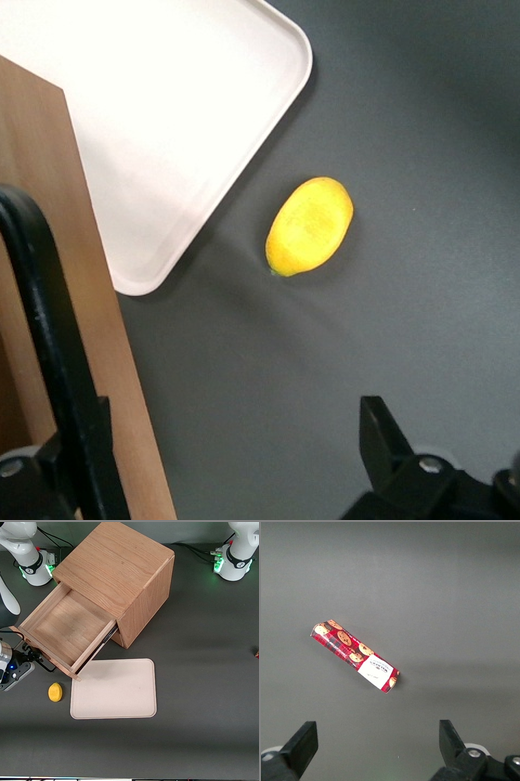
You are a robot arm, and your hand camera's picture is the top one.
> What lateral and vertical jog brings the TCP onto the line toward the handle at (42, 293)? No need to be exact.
left 5 cm; up 5 cm
